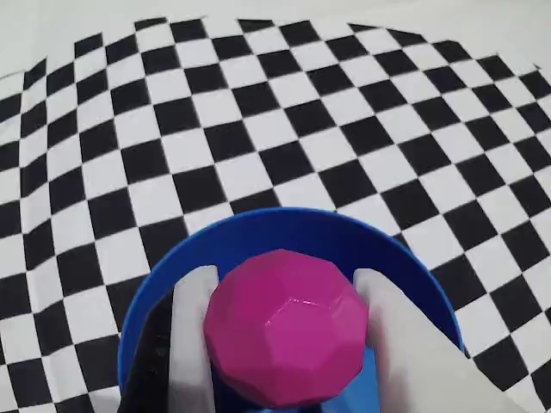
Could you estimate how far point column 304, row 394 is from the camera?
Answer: 84 mm or so.
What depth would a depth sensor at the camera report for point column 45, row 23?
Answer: Depth: 261 mm.
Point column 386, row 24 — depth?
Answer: 261 mm.
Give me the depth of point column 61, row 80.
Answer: Around 227 mm.
